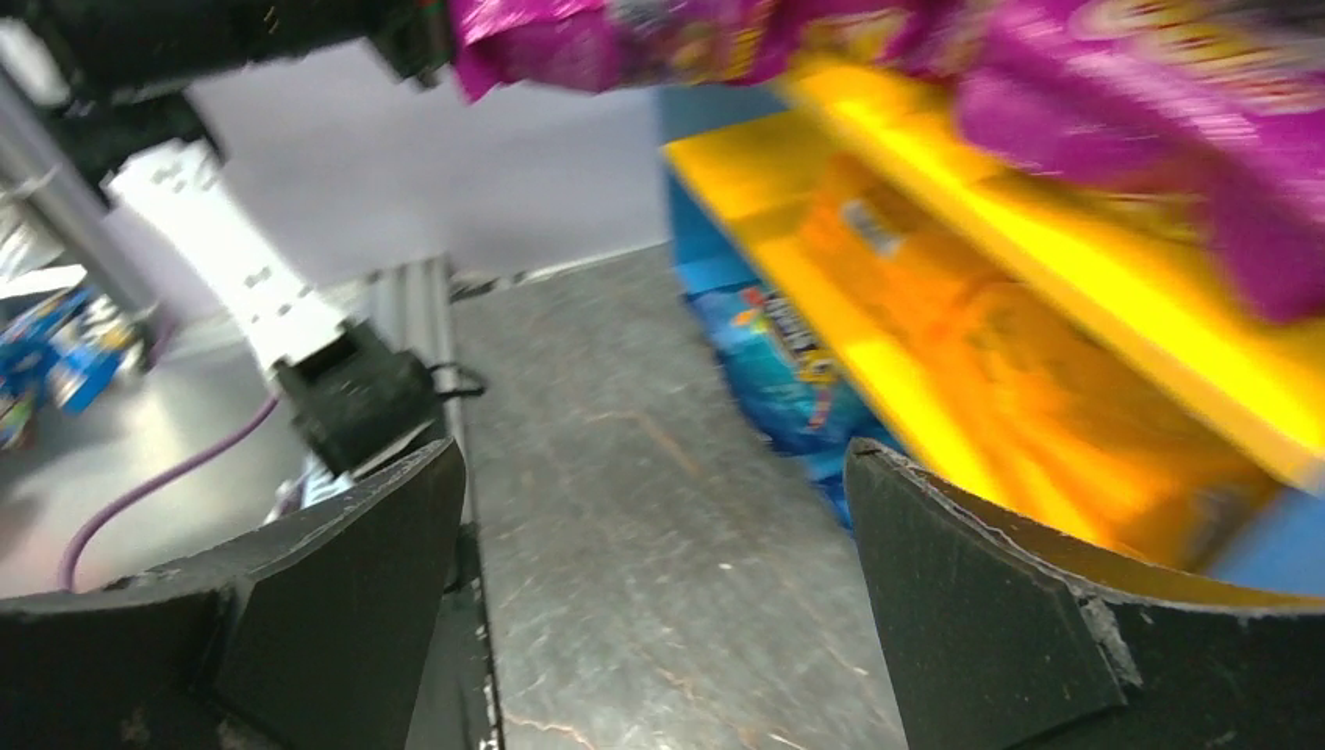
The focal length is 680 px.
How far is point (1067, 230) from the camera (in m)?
0.232
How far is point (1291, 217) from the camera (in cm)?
16.1
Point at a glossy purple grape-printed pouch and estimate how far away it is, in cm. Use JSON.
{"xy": [586, 46], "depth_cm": 27.7}
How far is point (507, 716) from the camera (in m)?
0.402
